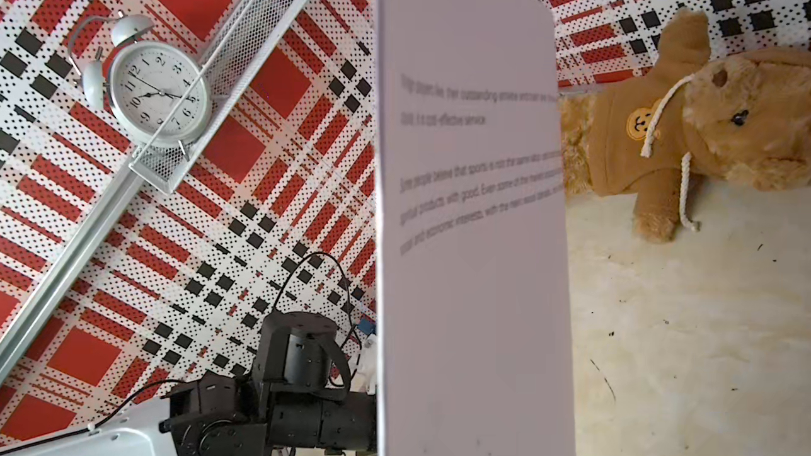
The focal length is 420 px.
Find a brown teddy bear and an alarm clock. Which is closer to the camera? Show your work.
Brown teddy bear: pixel (734, 119), depth ~ 36.4 cm
Alarm clock: pixel (154, 82), depth ~ 50.0 cm
Compare the depths: 36.4 < 50.0
Answer: brown teddy bear
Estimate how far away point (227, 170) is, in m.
0.640
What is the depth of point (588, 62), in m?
0.650
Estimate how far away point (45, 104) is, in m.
0.529
